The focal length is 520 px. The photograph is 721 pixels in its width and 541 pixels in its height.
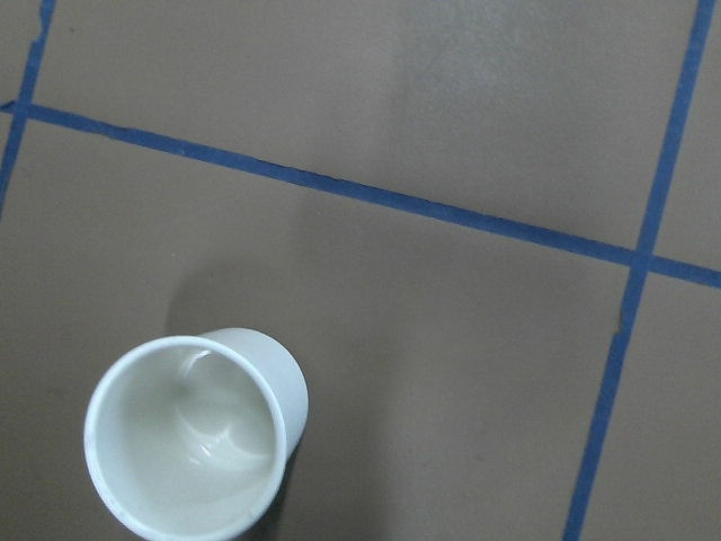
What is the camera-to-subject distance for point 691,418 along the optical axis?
1.005 feet

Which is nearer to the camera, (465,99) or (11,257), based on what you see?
(465,99)

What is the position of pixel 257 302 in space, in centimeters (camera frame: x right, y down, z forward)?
(-6.5, 2.1, 32.5)

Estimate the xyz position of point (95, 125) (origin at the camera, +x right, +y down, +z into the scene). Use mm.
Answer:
(-170, -91, 331)

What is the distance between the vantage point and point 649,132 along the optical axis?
0.308 metres

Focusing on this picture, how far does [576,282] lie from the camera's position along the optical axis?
31.1 cm

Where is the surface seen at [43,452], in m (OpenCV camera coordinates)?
(-0.205, 0.118, 0.334)

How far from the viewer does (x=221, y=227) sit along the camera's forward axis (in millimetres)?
327

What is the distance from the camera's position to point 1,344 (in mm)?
336

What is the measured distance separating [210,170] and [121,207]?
0.203ft

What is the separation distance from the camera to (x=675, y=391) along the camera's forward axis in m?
0.307

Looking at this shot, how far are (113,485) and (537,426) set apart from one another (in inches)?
9.20

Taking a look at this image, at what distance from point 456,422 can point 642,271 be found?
0.142m

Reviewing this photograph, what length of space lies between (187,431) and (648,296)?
286mm

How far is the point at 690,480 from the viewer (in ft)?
1.005

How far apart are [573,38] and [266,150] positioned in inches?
7.76

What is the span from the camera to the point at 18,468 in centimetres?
33.5

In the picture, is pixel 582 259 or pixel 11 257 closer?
pixel 582 259

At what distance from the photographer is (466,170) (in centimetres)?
31.6

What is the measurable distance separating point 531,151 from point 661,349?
141 millimetres
